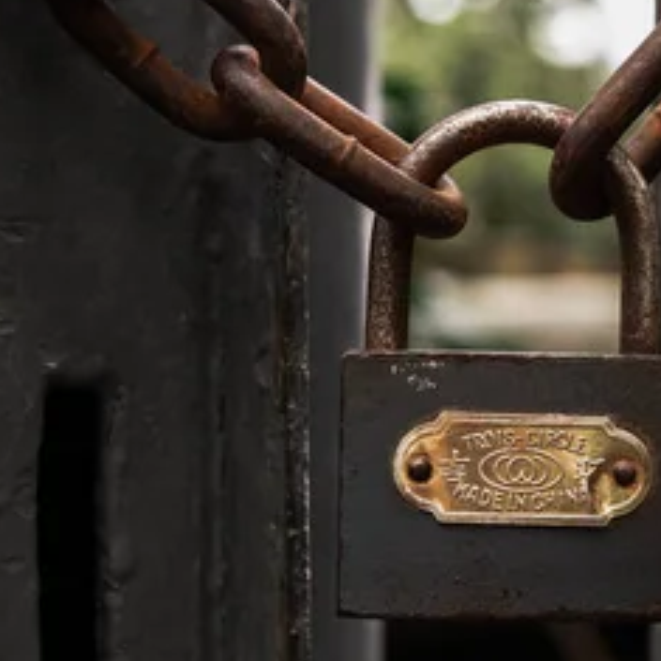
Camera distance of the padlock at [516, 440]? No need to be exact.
about 532 mm
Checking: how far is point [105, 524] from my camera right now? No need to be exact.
about 550 mm
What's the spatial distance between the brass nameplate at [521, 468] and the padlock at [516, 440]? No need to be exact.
about 5 mm
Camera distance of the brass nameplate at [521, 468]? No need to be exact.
about 532 mm
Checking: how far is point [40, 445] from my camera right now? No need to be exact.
about 547 mm
